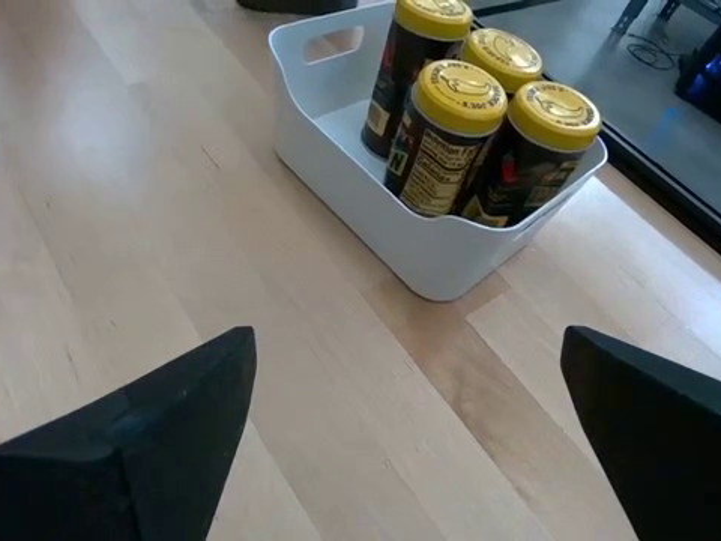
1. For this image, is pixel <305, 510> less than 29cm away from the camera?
Yes.
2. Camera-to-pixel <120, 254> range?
About 27.9cm.
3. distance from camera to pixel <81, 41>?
38.3cm or so.
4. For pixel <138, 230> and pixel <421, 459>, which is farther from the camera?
Pixel <138, 230> is further.
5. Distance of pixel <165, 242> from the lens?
I'd estimate 29.0cm.
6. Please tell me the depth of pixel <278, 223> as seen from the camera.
31.6cm from the camera.
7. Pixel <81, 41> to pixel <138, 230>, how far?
Close to 20.2cm.
